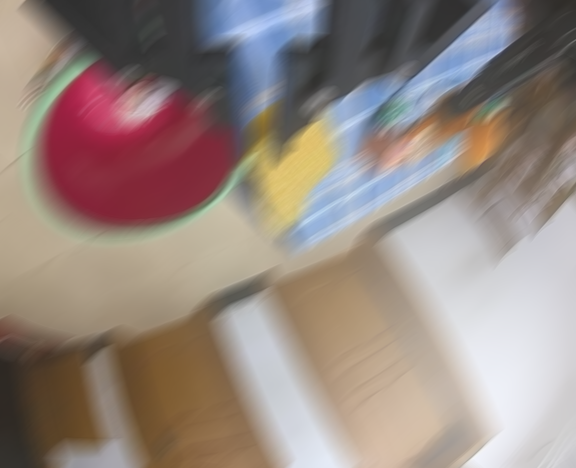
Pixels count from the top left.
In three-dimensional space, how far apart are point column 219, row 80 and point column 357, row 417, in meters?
2.045 meters
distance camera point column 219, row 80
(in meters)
0.069 meters
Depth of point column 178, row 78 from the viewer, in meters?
0.062 meters
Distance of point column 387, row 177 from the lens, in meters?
0.442 meters
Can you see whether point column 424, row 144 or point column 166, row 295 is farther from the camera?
point column 166, row 295
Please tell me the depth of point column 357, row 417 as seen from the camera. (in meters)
1.518 meters
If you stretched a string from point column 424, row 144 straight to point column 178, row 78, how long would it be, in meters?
0.407 meters
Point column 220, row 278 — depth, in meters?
1.655 meters
